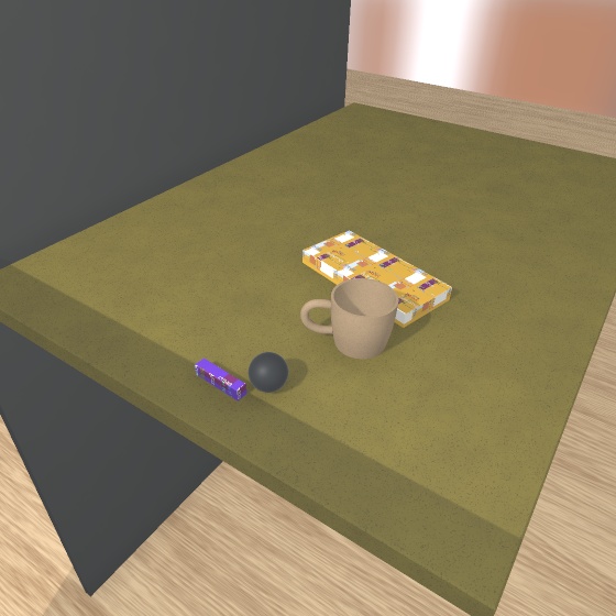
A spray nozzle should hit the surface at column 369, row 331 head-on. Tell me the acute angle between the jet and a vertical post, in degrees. 86 degrees
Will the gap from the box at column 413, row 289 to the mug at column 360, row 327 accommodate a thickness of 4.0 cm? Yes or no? no
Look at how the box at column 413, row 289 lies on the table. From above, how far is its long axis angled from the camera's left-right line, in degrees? 49 degrees
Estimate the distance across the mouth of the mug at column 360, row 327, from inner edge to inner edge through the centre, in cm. 7.0 cm
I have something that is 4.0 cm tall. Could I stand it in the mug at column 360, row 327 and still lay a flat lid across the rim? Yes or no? yes
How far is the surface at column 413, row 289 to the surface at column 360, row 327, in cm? 14.3 cm
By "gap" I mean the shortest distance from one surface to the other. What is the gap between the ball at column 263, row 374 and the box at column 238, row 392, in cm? 0.5 cm
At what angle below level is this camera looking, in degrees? 37 degrees
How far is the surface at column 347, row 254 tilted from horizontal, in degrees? 0 degrees
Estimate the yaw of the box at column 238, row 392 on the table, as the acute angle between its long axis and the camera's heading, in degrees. 53 degrees
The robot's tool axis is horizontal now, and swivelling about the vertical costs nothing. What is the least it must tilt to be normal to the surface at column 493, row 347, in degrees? 90 degrees
